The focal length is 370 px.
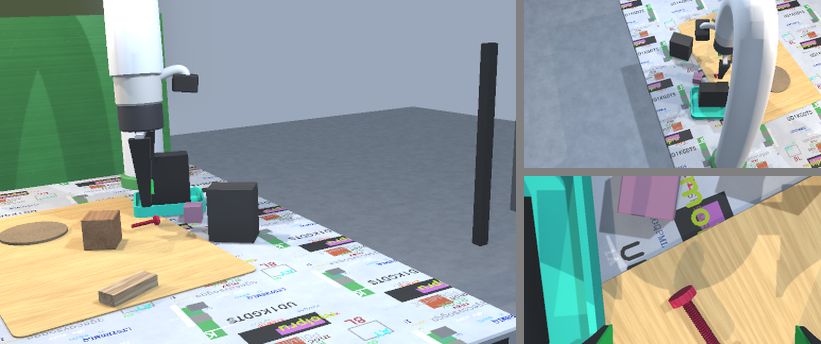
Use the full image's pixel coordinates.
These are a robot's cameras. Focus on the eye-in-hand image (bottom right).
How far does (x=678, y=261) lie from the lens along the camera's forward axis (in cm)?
19.4

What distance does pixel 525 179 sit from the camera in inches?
7.35

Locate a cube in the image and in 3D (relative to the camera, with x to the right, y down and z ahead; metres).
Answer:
[649, 189], at (-0.010, -0.032, 0.164)

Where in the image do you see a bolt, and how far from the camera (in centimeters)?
(698,319), 18.9 centimeters

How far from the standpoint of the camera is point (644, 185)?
6.46 inches

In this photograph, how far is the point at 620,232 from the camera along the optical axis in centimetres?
19.4

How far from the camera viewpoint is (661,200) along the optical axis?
0.17m

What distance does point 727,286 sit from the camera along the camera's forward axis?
19.5 centimetres

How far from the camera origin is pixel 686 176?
7.37 inches
